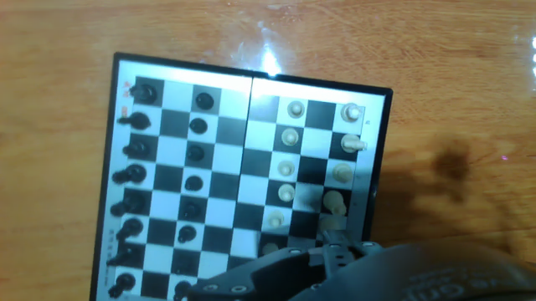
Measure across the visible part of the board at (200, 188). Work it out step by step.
Physical span ≈ 21.6 cm
Edge pixels: (103, 176), (371, 211)
Apparent span = √((371 - 103)² + (211 - 176)²) = 270 px
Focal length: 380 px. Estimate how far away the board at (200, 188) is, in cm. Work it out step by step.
Distance = focal length × physical span / apparent span = 380 × 21.6 / 270 = 30.4 cm
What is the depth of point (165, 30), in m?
0.306
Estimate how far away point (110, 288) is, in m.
0.311
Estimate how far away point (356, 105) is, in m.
0.285
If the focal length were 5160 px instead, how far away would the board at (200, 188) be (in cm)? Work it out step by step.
Distance = focal length × physical span / apparent span = 5160 × 21.6 / 270 = 412.8 cm
